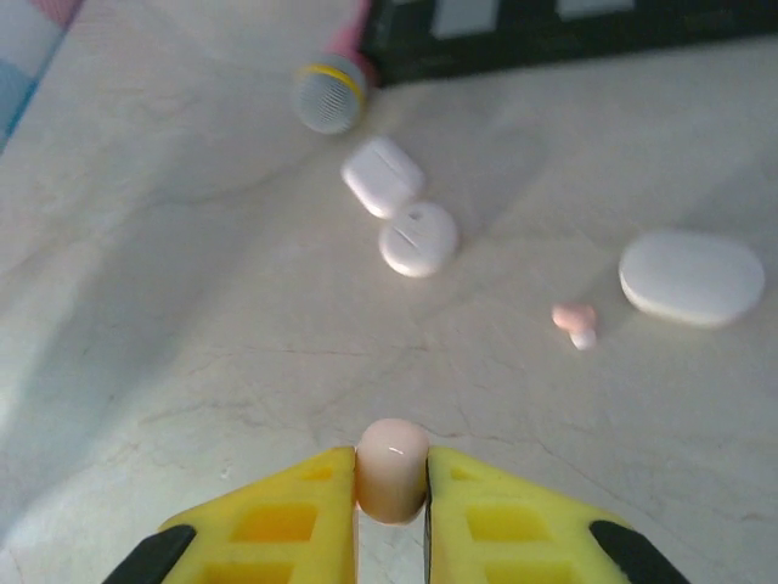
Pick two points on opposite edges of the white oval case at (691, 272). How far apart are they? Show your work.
Physical size ~ 4.4 cm
Edges: (683, 322), (699, 233)
Size in the image = sqrt((699 - 683)**2 + (322 - 233)**2) = 90 px
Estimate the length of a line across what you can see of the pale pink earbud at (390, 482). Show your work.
Physical size ~ 2.1 cm
Edges: (388, 523), (394, 419)
Size in the image = sqrt((394 - 388)**2 + (523 - 419)**2) = 104 px
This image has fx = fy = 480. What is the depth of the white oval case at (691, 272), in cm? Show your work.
Distance from the camera = focal length * physical size / size in the image = 480 * 4.4 / 90 = 23.5 cm
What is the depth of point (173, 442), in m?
0.35
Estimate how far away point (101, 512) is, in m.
0.35
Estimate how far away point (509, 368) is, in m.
0.27
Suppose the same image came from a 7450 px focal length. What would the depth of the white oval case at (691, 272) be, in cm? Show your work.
Distance from the camera = focal length * physical size / size in the image = 7450 * 4.4 / 90 = 364.2 cm
